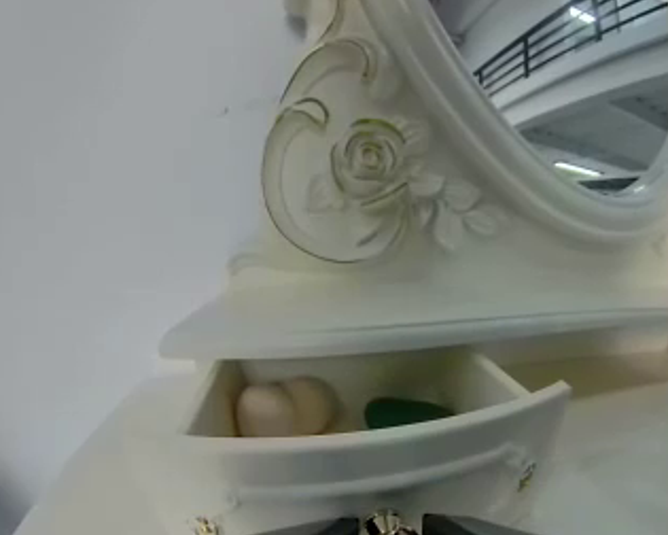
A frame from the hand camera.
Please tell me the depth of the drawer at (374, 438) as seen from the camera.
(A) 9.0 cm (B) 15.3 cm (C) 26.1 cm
A
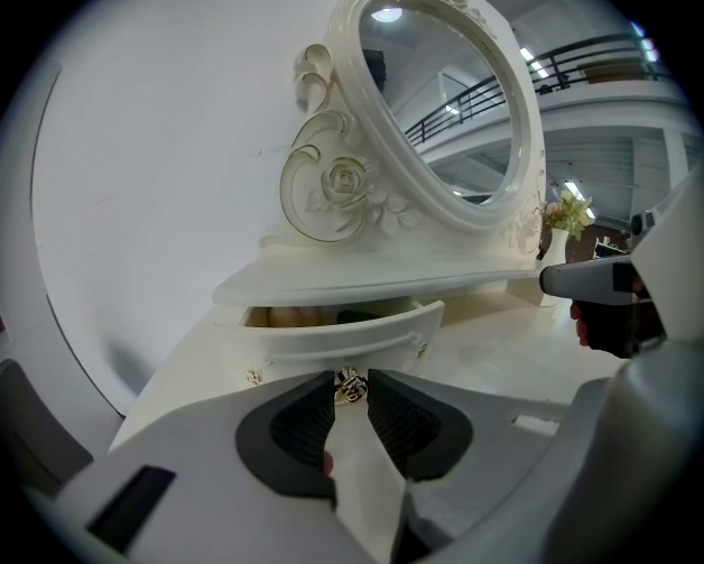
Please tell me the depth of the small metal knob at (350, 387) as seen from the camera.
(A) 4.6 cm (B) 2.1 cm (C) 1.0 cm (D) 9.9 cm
D
